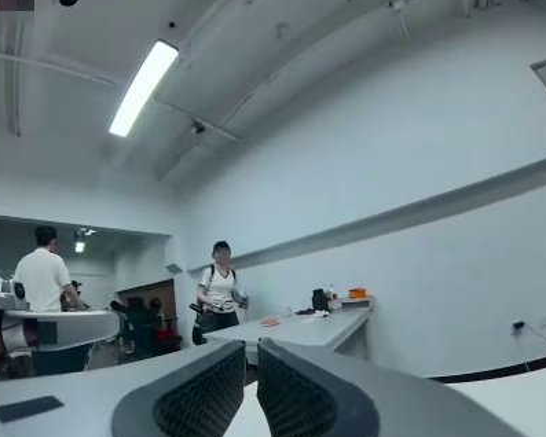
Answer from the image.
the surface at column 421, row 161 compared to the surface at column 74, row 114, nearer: the surface at column 421, row 161
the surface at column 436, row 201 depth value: 143cm
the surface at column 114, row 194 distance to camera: 271cm
